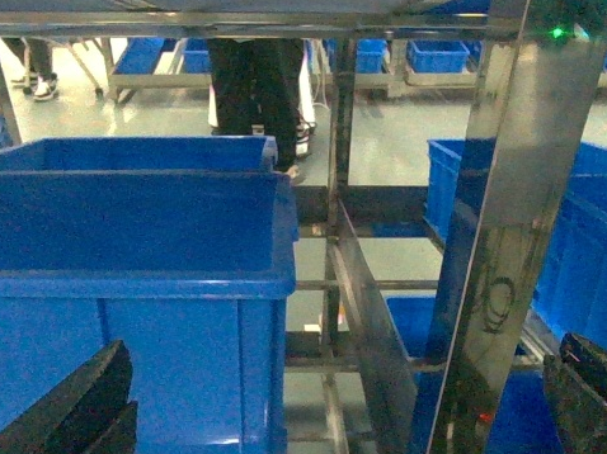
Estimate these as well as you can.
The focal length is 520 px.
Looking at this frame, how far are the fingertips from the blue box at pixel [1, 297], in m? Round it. Around 0.33 metres
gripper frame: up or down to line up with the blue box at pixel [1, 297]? Down
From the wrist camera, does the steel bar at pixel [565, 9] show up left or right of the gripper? Right
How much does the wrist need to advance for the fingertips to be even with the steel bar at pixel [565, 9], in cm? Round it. Around 13 centimetres
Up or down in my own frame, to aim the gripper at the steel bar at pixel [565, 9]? Up
